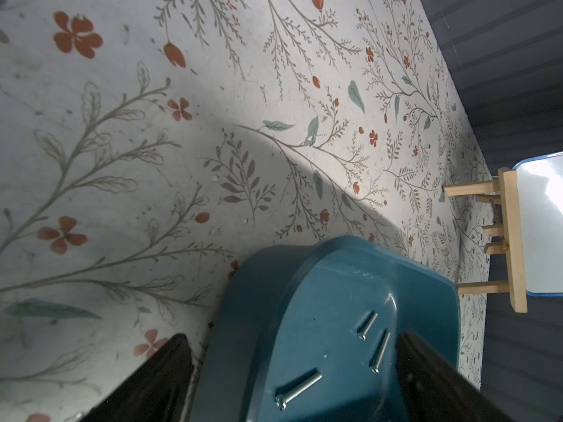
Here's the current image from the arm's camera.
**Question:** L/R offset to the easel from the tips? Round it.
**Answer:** Right: 30 cm.

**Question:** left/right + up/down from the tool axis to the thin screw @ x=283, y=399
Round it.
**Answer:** Left: 0 cm; down: 9 cm.

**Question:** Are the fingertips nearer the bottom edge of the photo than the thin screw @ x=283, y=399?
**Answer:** No.

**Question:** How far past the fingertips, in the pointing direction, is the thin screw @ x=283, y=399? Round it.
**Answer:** 3 cm.

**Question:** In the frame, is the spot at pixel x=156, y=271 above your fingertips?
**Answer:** Yes.

